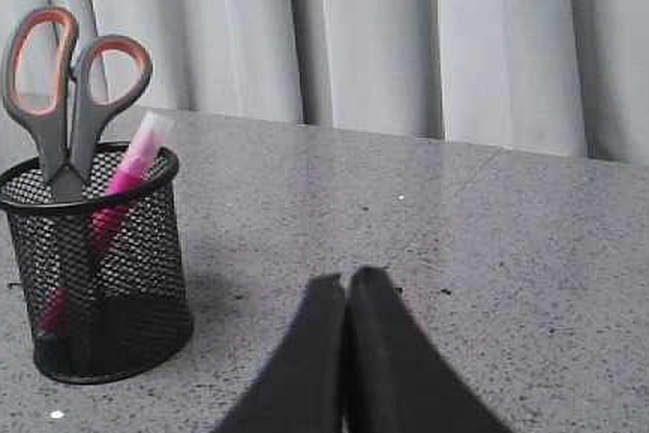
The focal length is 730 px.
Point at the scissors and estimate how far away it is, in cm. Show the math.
Location: (66, 158)
Edges: (1, 67), (104, 126)
Size in pixels = sqrt((104 - 1)^2 + (126 - 67)^2) = 119 px
True size: about 6.1 cm
Depth = focal length * true size / size in pixels = 730 * 6.1 / 119 = 37.4 cm
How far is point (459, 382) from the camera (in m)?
0.080
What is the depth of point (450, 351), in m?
0.370
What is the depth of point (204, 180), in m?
0.617
